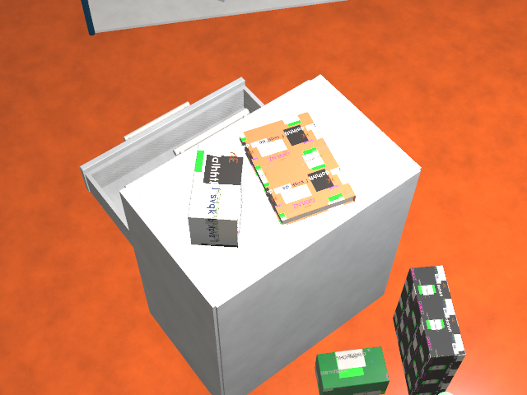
- Estimate depth: the spot at <375, 370>. (Unit: metres)
= 1.41
- Is the gap between the camera and the book located at <296, 169> smaller than 0.9 m? Answer yes or no.
= no
- What's the z-distance of the box located at <352, 372> from the camera? (Unit: metres)
= 1.41
- camera to the spot at <200, 372> distance pls
(Unit: metres)
= 1.42
